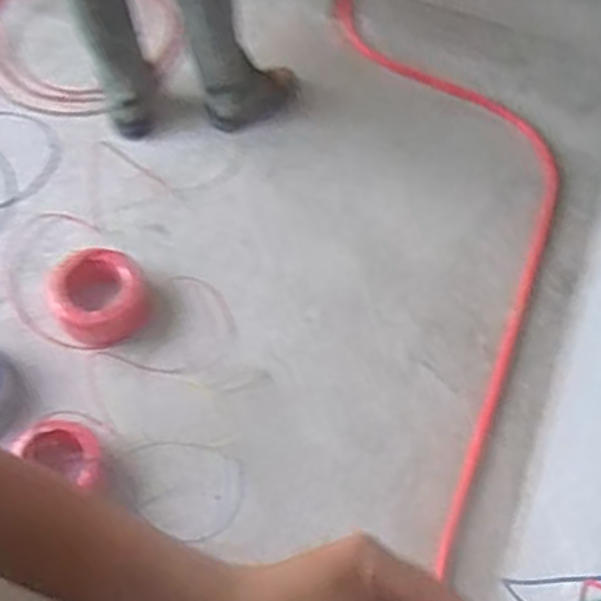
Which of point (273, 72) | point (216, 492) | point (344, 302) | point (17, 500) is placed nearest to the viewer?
point (17, 500)

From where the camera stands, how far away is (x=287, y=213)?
2.008 m

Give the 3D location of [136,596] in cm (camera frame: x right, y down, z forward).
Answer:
(-9.3, 16.7, 43.5)

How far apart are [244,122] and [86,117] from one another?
16.38 inches

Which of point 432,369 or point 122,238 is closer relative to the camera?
point 432,369

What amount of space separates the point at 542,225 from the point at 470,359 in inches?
15.91

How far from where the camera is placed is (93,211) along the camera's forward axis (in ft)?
6.568

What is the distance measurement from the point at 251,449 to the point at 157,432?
0.207 m

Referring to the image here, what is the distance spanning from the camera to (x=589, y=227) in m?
1.920

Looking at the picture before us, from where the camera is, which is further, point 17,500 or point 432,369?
point 432,369

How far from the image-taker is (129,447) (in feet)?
5.590

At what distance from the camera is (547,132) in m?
2.247

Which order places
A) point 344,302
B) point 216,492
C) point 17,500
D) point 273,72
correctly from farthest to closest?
point 273,72 → point 344,302 → point 216,492 → point 17,500

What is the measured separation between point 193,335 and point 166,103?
648mm

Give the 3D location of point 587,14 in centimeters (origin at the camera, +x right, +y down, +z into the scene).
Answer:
(69.2, -66.6, 211.0)

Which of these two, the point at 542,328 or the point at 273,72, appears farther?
the point at 273,72

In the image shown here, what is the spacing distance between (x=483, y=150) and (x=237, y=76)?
2.084 feet

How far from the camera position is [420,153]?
2142mm

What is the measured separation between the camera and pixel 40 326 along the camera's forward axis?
1.849 meters

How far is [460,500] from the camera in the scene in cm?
165.6

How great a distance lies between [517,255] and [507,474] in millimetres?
544

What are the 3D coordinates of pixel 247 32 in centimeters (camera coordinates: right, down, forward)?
(-13.6, -66.4, 223.8)

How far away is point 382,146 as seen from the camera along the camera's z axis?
2154 millimetres
